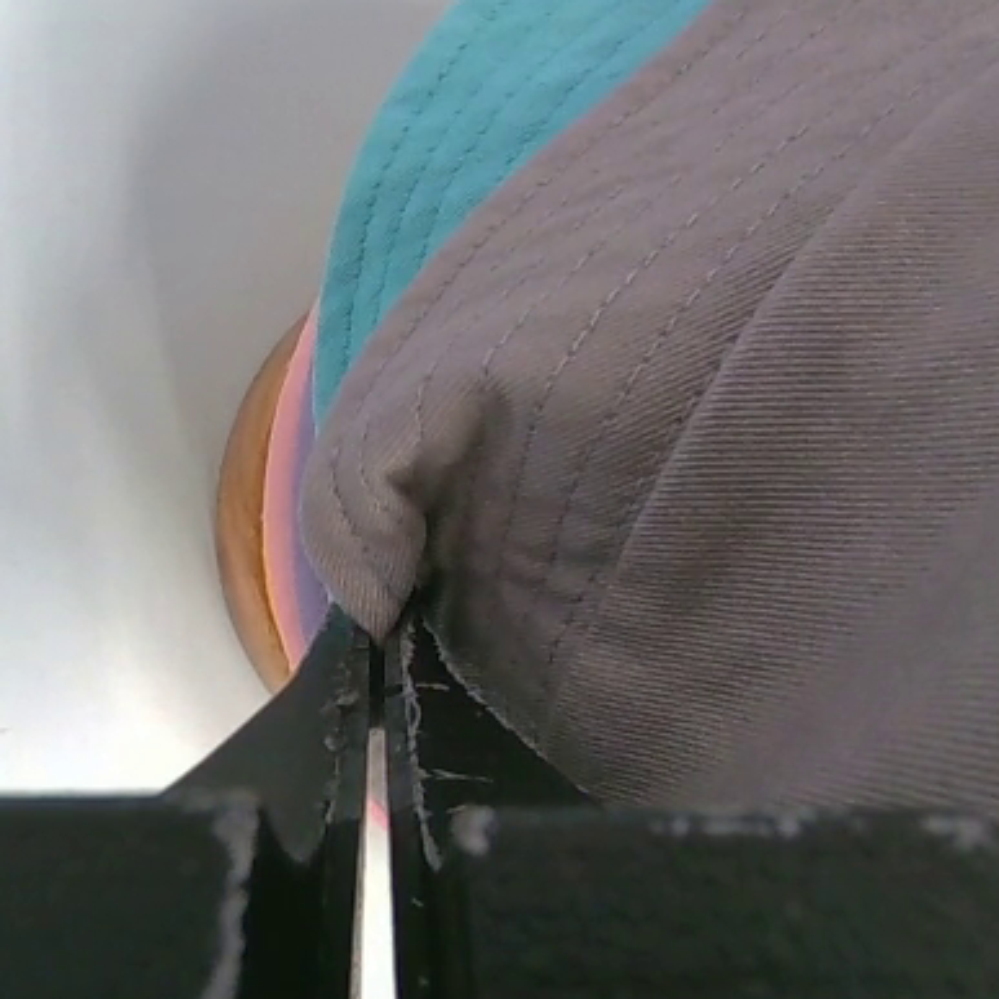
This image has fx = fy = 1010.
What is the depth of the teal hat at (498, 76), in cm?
16.1
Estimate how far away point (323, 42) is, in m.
0.278
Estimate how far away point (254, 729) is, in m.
0.095
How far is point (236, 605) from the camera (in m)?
0.260
